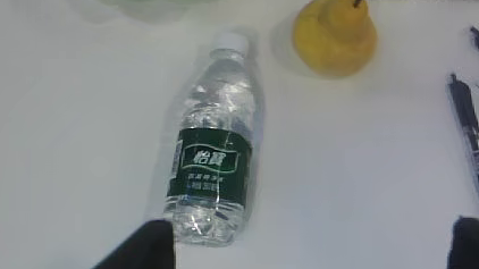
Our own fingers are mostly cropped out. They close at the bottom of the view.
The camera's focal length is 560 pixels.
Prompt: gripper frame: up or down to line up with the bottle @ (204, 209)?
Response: Down.

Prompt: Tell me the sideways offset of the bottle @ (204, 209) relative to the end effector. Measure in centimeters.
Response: 7.4 centimeters left.

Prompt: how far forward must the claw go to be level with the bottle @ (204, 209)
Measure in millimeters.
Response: 258 millimeters.

